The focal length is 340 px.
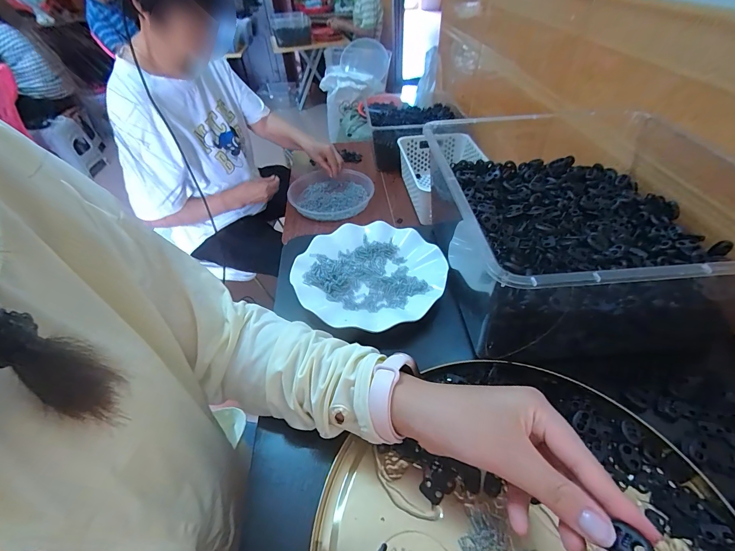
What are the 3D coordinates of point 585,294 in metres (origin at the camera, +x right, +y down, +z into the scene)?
(0.188, 0.017, 0.296)

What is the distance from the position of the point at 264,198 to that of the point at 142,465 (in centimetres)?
92.4

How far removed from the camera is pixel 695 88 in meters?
0.40

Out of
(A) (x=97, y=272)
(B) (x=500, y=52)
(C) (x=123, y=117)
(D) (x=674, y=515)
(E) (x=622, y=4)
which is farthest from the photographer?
(B) (x=500, y=52)

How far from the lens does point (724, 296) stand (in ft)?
0.94

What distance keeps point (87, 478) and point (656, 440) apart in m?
0.39

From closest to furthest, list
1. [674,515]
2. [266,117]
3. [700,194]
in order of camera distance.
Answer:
[674,515], [700,194], [266,117]

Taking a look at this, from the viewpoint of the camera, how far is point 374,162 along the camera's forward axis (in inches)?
43.78

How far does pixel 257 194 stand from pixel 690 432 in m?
1.01

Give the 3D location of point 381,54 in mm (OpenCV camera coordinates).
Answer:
(70, -1099, 1705)

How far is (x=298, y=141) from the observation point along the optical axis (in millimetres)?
1032

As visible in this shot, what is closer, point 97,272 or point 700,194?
point 97,272

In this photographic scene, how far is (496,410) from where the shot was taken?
0.22 meters

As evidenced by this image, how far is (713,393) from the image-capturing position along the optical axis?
1.039 feet

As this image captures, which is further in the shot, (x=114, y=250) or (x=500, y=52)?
(x=500, y=52)

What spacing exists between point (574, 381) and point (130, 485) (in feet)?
1.14

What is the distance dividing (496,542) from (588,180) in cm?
44.0

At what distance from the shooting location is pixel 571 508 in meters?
0.19

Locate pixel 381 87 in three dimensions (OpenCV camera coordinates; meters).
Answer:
(0.076, -1.014, 1.844)

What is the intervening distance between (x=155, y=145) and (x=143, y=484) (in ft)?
2.80

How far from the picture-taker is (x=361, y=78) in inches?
62.15

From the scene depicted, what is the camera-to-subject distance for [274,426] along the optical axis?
31.3 centimetres
